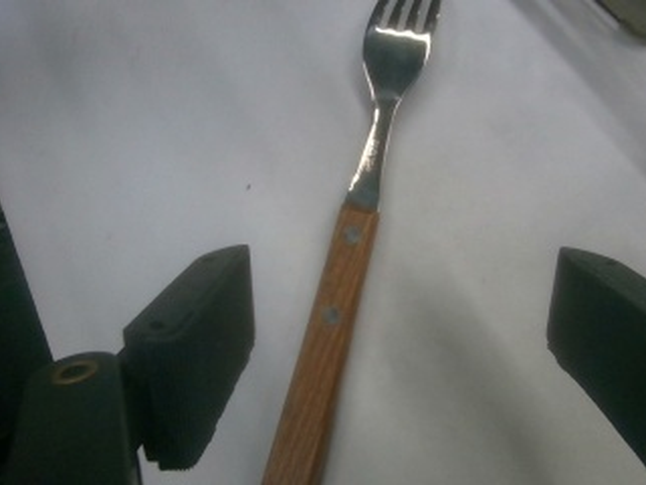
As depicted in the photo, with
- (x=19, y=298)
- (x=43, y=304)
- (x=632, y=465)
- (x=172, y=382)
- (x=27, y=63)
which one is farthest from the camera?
(x=19, y=298)

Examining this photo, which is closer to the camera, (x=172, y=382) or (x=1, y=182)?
(x=172, y=382)

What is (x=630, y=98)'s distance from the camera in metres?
0.148

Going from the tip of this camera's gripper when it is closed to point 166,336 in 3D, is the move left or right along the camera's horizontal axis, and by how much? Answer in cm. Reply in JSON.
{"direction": "left", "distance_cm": 4.1}

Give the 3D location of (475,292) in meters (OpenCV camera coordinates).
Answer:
(0.051, 0.017, 0.142)

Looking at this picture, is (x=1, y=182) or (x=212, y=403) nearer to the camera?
(x=212, y=403)

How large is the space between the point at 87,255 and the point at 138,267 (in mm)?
22

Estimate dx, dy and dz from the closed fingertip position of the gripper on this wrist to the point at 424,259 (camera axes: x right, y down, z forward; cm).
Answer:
(1.7, -0.1, 3.7)

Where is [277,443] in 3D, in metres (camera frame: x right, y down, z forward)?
(-0.013, 0.061, 0.133)

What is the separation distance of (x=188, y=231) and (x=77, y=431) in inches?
4.63

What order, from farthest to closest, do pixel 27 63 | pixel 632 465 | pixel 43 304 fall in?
pixel 27 63
pixel 43 304
pixel 632 465

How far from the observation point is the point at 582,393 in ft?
0.423

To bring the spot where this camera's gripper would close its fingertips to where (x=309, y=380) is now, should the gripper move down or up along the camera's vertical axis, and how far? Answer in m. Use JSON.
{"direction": "down", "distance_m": 0.036}

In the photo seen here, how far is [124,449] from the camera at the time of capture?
0.052 metres

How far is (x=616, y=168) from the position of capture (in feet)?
0.470

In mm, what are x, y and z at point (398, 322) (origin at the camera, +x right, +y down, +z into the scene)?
(25, 27, 145)

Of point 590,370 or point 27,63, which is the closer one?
point 590,370

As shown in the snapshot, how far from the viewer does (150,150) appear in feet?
0.589

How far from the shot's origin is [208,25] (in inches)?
7.47

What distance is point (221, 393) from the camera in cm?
8.2

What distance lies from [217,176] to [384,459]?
11.6 centimetres

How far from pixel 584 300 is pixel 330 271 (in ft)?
0.257

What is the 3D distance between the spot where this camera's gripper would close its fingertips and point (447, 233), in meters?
0.046

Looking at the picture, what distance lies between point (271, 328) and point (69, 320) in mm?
76

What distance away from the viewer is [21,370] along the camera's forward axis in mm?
209

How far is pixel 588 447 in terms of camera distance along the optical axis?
12.5cm
